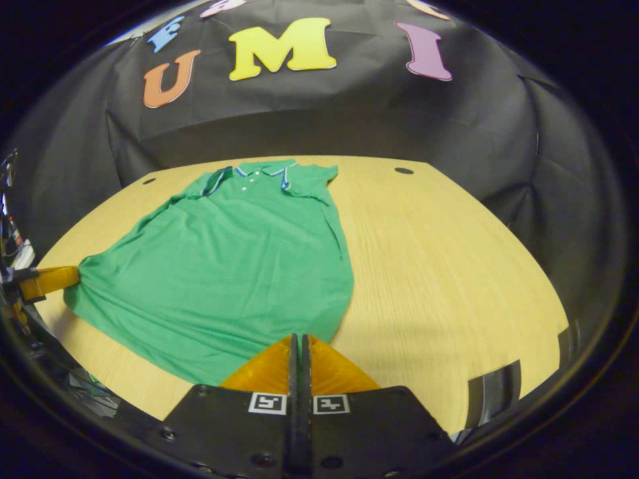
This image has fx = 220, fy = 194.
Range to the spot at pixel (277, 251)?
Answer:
About 258 millimetres
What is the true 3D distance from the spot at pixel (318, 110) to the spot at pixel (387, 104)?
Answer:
About 205 millimetres
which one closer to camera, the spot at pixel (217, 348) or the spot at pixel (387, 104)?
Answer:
The spot at pixel (217, 348)
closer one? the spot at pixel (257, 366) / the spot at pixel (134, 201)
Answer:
The spot at pixel (257, 366)
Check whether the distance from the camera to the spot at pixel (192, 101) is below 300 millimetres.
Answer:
No
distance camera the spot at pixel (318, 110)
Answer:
About 518 millimetres
